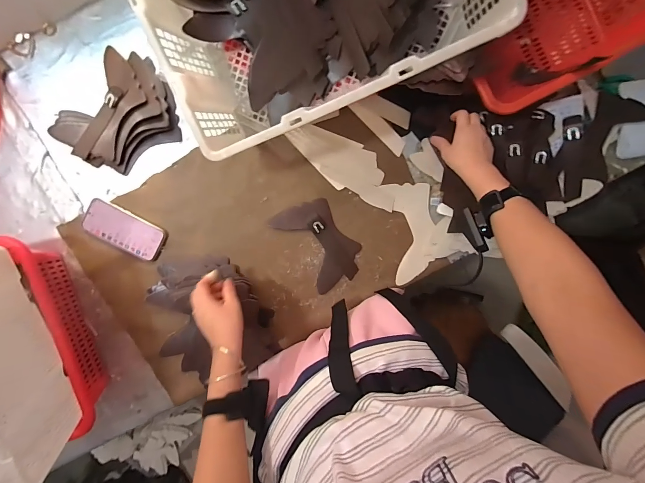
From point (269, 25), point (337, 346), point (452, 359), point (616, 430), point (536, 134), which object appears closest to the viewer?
point (616, 430)

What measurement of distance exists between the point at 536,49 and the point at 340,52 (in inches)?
15.61

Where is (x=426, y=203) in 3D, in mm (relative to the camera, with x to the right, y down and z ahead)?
(222, -81, 673)

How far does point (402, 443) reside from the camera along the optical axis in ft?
1.076

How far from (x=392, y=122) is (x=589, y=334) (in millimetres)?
508

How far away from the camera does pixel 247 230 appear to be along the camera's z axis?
26.27 inches

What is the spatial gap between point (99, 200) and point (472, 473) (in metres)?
0.741

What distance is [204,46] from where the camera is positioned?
0.581 meters

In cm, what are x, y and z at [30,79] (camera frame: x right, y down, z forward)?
(-57.3, -31.9, 61.8)

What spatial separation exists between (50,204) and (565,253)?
0.882 metres

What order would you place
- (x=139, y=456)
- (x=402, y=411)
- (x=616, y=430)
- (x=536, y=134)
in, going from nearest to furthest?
(x=616, y=430)
(x=402, y=411)
(x=536, y=134)
(x=139, y=456)

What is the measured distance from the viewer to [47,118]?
24.98 inches

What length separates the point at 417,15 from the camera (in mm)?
506

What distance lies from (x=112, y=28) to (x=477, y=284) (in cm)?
152.6

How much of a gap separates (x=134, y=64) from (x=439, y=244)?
0.719 metres

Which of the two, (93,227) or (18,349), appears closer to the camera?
(18,349)

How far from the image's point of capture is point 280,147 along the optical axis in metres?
0.641

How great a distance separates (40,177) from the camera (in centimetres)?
63.7

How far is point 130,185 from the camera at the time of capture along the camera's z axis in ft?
2.154

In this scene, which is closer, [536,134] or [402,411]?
[402,411]

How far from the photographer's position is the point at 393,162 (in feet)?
2.170

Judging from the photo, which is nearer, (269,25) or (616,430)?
(616,430)

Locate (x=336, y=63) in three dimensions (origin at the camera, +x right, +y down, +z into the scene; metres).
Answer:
(0.026, -0.322, 0.569)
